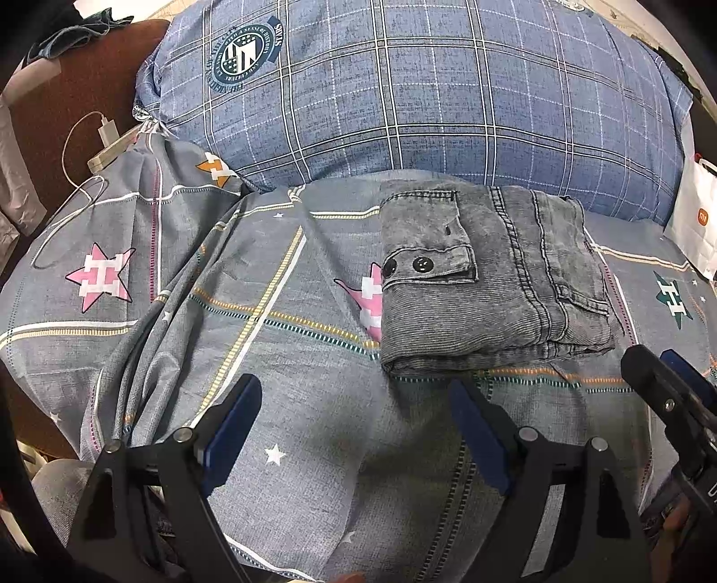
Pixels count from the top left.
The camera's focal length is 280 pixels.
How far does point <425, 491> lie from the point of view of this shot, in inches?
6.2
Now find how far point <290, 506> is from point <425, 491>. Measure in inches.
3.9
nearer the camera? point <200, 350> or point <233, 476>
point <233, 476>
Say which is more distant from the camera: point <395, 452> or point <559, 132>.
point <559, 132>
Distance from camera to point <184, 136>: does it exceed 7.1 inches?
Yep.
Could you estimate how far point <290, 506> is from the camera, in inches?
6.2
How far is point <233, 476> to point <395, 452>, in inches?
5.1
